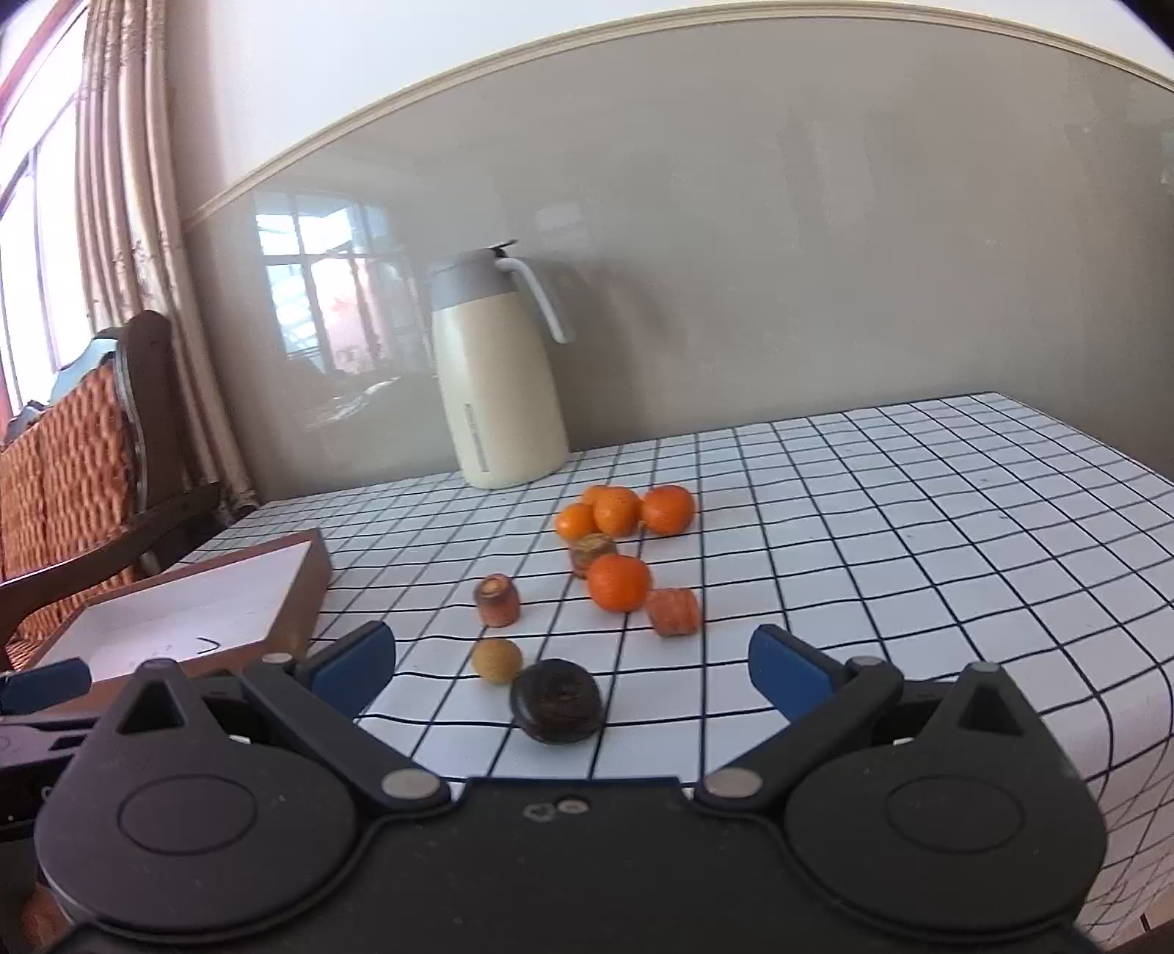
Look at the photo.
Tell me how wide the cream thermos jug is.
=> 124 millimetres
Between the grey lid @ 470,276 and the cream thermos jug @ 499,395, what's the distance?
=> 137 millimetres
what length is the cream thermos jug
=> 267 millimetres
